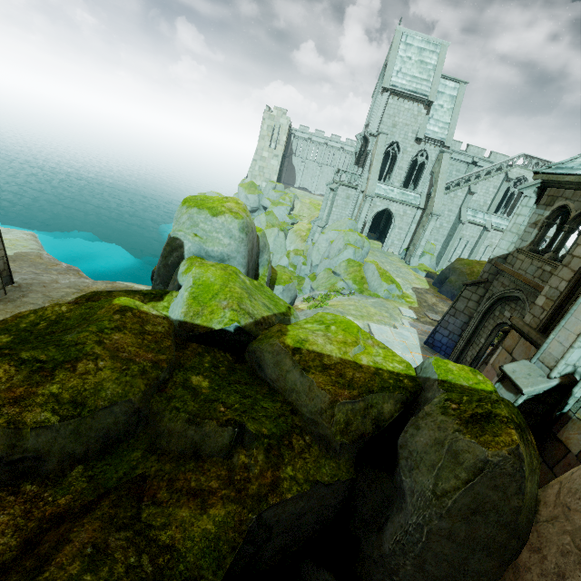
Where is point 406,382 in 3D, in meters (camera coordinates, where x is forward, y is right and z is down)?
(4.50, 1.79, 1.43)

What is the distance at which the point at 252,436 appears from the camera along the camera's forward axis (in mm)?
3699

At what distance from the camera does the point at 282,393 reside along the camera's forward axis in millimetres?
4445

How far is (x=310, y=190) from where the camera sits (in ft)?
221

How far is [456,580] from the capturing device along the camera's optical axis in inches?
129

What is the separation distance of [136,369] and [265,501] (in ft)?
7.36

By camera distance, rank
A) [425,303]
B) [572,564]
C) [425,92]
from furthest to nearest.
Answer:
[425,92] → [425,303] → [572,564]

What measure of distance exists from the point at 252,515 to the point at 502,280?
42.1 feet

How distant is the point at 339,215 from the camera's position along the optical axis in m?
34.9

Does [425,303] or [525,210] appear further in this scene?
[425,303]

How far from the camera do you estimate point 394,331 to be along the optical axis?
15.1 meters

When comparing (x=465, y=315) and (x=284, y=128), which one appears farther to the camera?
(x=284, y=128)

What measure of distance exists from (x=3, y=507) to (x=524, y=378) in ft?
27.6

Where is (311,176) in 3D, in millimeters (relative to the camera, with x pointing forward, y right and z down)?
(66500, 4884, -26080)

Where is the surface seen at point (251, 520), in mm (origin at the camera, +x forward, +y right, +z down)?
(3072, -408, 2434)

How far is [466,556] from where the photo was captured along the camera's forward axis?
3205 mm

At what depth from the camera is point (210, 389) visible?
4137 millimetres

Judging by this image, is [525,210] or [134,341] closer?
[134,341]

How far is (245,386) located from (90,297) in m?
3.65

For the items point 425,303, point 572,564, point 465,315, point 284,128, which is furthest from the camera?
point 284,128

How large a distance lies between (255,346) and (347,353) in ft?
5.16

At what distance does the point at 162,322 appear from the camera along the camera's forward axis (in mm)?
4773

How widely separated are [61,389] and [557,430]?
29.7 feet
